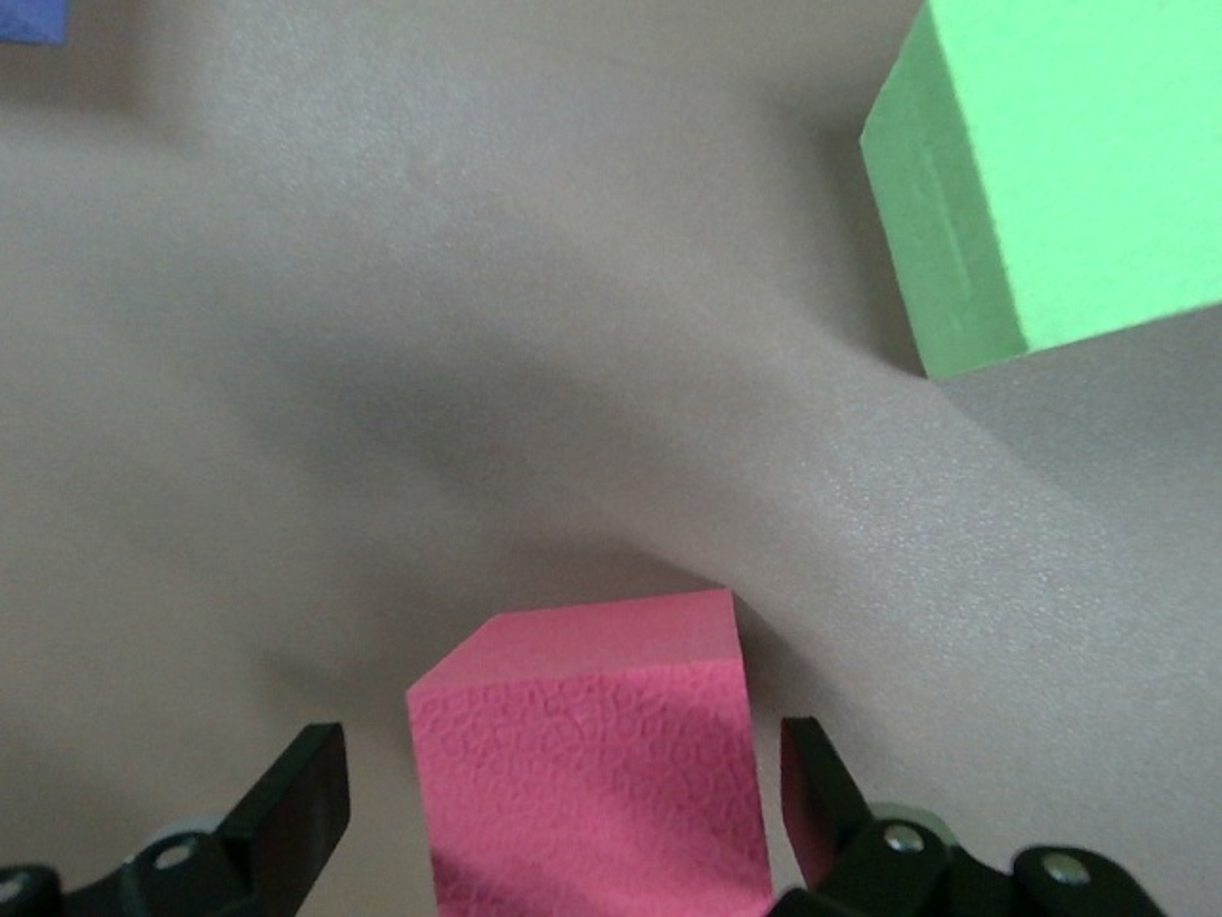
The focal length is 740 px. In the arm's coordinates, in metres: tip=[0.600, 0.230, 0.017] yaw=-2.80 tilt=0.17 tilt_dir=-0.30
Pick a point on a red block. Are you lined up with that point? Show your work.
Red block: at (594, 767)
Spot straight below the gripper: (566, 730)
Gap right in the picture ≈ 0.012 m
Gap up in the picture ≈ 0.008 m (measured in the arm's xy plane; from this camera angle, the point appears below the landing spot)
Picture right, in the arm's axes = (cos(yaw), sin(yaw)) = (cos(-2.80), sin(-2.80)) = (-0.942, -0.335)
Picture up, in the arm's axes = (-sin(yaw), cos(yaw)) = (0.335, -0.942)
Move = gap right × picture right + gap up × picture up = 0.012 × (-0.942, -0.335) + 0.008 × (0.335, -0.942) = (-0.009, -0.012) m
New position = tip + move = (0.600, 0.230) + (-0.009, -0.012) = (0.591, 0.218) m
Distance to move = √((-0.009)² + (-0.012)²) = 0.015 m
Lined up (within 0.02 m)? 0.015 < 0.02, so yes
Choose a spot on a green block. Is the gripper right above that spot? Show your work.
Green block: at (1060, 182)
Spot straight below the gripper: (566, 730)
Gap right in the picture ≈ 0.086 m
Gap up in the picture ≈ 0.103 m
Picture right, in the arm's axes = (cos(yaw), sin(yaw)) = (cos(-2.80), sin(-2.80)) = (-0.942, -0.335)
Picture up, in the arm's axes = (-sin(yaw), cos(yaw)) = (0.335, -0.942)
Move = gap right × picture right + gap up × picture up = 0.086 × (-0.942, -0.335) + 0.103 × (0.335, -0.942) = (-0.047, -0.126) m
New position = tip + move = (0.600, 0.230) + (-0.047, -0.126) = (0.553, 0.104) m
Distance to move = √((-0.047)² + (-0.126)²) = 0.134 m
Lined up (within 0.02 m)? 0.134 ≥ 0.02, so no
